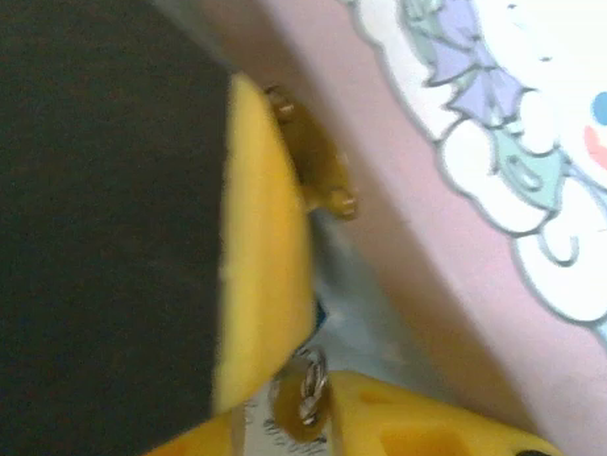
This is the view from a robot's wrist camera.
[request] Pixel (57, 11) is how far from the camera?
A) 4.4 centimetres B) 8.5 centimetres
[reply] A
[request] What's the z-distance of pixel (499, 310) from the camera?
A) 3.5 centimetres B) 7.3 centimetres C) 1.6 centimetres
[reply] B
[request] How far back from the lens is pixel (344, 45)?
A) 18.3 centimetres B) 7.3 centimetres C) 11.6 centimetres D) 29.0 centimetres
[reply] B
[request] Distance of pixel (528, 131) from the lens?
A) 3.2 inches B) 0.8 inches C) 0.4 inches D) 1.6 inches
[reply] A
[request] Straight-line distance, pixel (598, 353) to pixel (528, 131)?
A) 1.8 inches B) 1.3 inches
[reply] B
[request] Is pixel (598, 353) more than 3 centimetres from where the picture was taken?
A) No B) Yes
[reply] B
